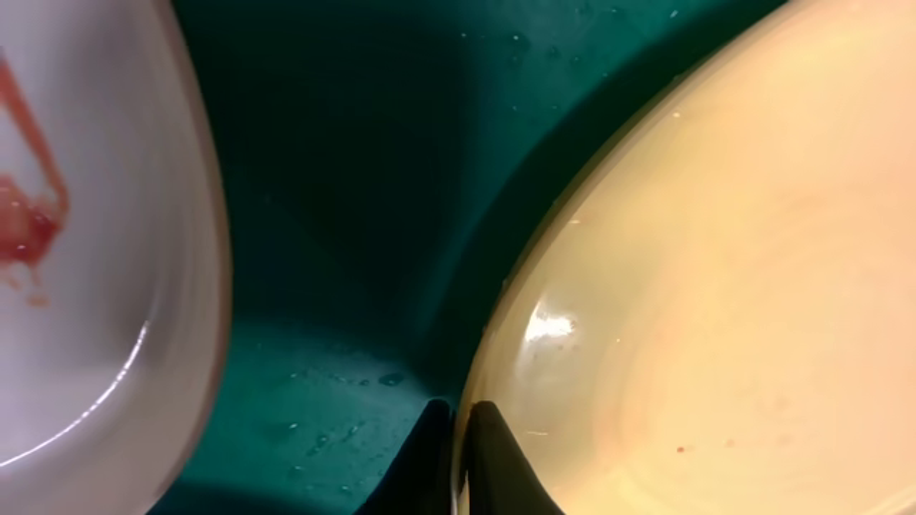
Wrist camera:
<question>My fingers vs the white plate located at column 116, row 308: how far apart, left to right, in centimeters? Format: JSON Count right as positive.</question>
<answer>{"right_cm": -5.7}</answer>
